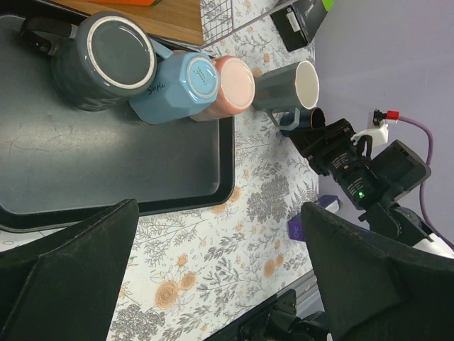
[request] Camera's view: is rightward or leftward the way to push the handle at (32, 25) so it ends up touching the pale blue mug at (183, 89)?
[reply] rightward
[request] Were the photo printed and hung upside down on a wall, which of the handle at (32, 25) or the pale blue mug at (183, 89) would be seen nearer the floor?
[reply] the handle
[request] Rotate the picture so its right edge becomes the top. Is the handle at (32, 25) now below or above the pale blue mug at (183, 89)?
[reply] below
